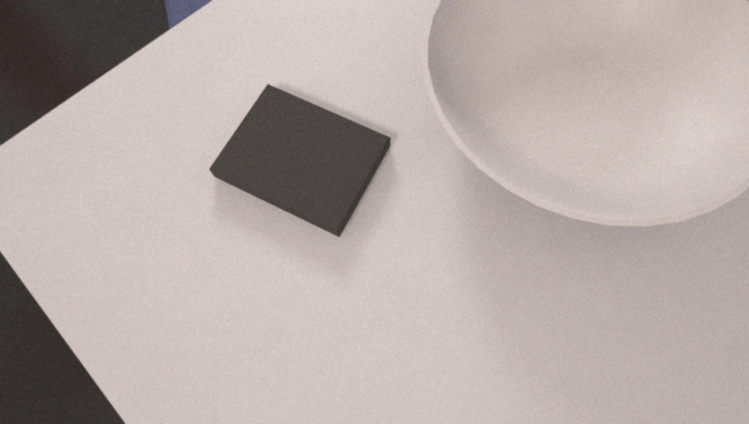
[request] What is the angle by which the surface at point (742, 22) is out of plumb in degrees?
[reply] 27
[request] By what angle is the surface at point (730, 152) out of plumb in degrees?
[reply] 36
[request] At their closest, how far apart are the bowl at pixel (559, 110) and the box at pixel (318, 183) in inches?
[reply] 1.2
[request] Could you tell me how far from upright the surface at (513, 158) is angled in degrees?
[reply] 59
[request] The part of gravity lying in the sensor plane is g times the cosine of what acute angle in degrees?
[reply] 69
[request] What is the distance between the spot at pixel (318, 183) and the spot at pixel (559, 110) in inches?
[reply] 5.4
